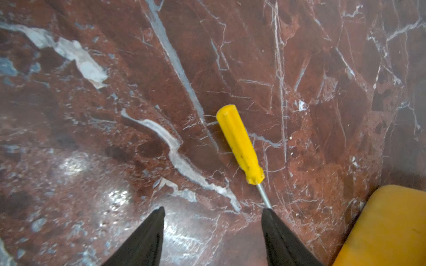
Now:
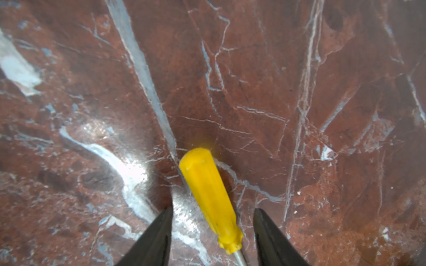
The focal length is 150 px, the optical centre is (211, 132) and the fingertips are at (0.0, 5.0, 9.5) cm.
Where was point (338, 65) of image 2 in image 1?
[294, 45]
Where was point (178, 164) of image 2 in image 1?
[206, 127]
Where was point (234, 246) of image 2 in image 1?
[260, 176]
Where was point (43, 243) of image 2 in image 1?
[110, 212]
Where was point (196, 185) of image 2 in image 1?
[231, 126]
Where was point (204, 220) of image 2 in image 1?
[230, 170]
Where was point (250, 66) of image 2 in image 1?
[243, 51]
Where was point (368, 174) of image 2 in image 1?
[331, 117]
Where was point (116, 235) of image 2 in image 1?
[166, 195]
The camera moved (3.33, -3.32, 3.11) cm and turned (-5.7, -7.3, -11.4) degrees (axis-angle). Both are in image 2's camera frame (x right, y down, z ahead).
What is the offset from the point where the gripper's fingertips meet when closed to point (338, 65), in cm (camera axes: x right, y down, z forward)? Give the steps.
Same point in image 1: (294, 45)
Lens distortion: small, but non-square pixels can throw off triangulation
Depth ≈ 9.2 cm
Right of the camera ≈ 7.8 cm
Down from the camera ≈ -3.9 cm
Offset = (right, down, depth) − fingertips = (7.8, -3.9, 9.2) − (0.0, 5.0, 9.5) = (7.8, -8.9, -0.3) cm
Between the fingers? no
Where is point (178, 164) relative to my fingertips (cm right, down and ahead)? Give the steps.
Same point in image 1: (206, 127)
Lens distortion: small
Without the rotation = (206, 127) rotated by (5.7, 7.3, 11.4) degrees = (228, 113)
Parallax in y = 113 − 164 = -51 px
Pixels from centre = 113 − 132 = -19 px
Depth = (focal length × move down − pixels from centre × move ahead) ÷ parallax = (150 × (-3.32) − (-19) × 3.11) ÷ (-51) = (-498 − (-59.09)) ÷ (-51) = -438.91 ÷ (-51) = 8.6 cm
Right of the camera = (x − centre x) × depth ÷ focal length = (178 − 211) × 8.6 ÷ 150 = -1.9 cm
Down from the camera = (y − centre y) × depth ÷ focal length = (164 − 132) × 8.6 ÷ 150 = 1.8 cm
Offset = (right, down, depth) − fingertips = (-1.9, 1.8, 8.6) − (0.0, 5.0, 9.5) = (-1.9, -3.2, -0.9) cm
Between the fingers? no
